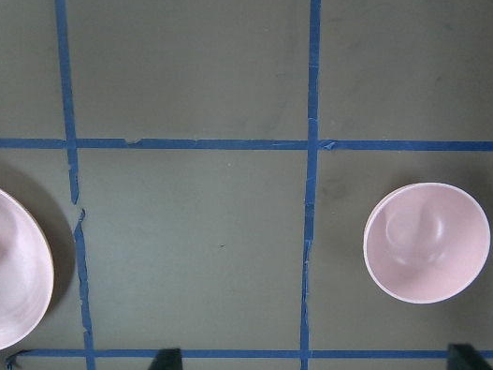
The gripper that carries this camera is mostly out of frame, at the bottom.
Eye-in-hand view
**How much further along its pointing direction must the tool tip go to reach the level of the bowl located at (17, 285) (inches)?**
In the gripper's forward direction, the gap from the tips to the bowl located at (17, 285) measures 11.5 in.

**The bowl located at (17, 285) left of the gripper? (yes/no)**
Yes

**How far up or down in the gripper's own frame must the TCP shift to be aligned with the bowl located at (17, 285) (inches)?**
The up/down offset of the bowl located at (17, 285) from the tool axis, in the gripper frame, is 2.5 in down.

